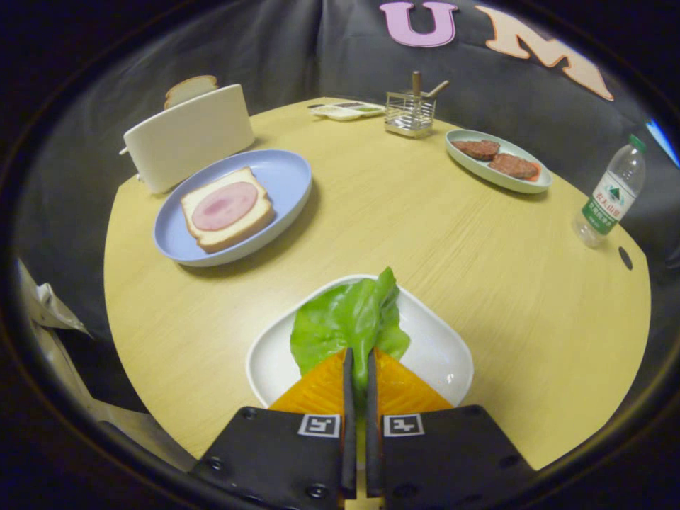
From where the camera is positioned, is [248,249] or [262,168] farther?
[262,168]

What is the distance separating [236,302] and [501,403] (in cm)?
24.3

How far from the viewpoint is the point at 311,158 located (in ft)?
1.091

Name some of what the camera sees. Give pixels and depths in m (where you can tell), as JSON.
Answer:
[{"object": "pale oval dish", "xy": [529, 185], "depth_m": 0.234}, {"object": "water bottle", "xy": [609, 195]}, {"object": "small flat tray", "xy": [345, 110], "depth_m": 0.459}, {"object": "green leaf", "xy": [345, 319]}, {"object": "bread slice", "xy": [228, 209], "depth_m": 0.224}, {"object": "blue plate", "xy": [288, 177], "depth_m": 0.274}]

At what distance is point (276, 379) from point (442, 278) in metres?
0.166

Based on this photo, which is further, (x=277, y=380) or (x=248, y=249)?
(x=248, y=249)

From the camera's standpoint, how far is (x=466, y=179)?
0.930 ft

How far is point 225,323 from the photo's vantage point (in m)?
0.176

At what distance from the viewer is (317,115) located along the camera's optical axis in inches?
18.51

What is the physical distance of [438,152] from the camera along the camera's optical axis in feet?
1.099

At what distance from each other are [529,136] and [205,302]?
76.2cm

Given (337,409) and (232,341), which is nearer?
(337,409)

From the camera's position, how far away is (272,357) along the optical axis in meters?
0.155

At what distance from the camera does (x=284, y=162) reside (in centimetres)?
28.4

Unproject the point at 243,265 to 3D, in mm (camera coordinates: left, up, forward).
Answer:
(94, -11, 211)

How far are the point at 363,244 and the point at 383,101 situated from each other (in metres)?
0.777

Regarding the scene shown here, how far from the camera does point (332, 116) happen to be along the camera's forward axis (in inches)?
17.32

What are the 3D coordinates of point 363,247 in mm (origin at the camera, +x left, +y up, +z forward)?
(-22, 8, 216)
